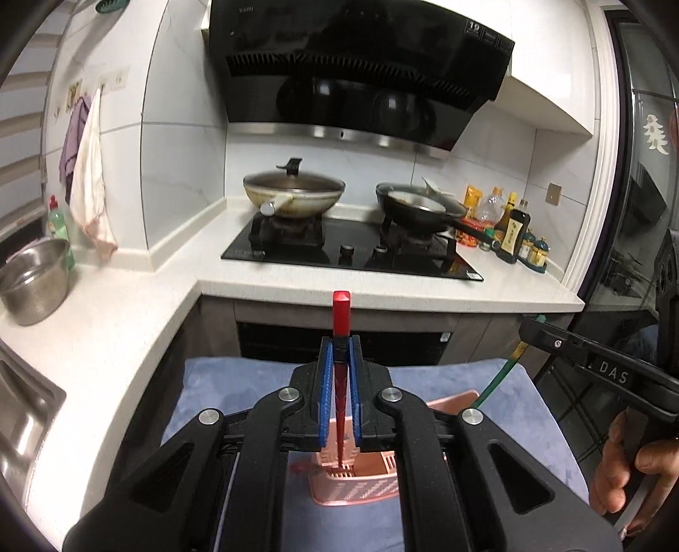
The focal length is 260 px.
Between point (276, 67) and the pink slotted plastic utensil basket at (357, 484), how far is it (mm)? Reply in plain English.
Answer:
Estimated: 979 mm.
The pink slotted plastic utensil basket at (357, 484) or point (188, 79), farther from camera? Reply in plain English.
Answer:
I think point (188, 79).
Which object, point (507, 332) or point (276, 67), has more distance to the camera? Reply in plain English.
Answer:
Point (507, 332) lies farther out.
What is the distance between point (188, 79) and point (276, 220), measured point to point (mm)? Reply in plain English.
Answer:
Around 540 mm.
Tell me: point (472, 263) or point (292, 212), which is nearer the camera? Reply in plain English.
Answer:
Closer: point (292, 212)
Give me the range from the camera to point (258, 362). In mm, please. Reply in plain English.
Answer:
It's 437 mm away.
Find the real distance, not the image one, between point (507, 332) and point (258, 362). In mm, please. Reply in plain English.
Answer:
Straight line: 757 mm.
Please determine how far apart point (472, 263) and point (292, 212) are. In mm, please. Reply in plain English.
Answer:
Roughly 630 mm.
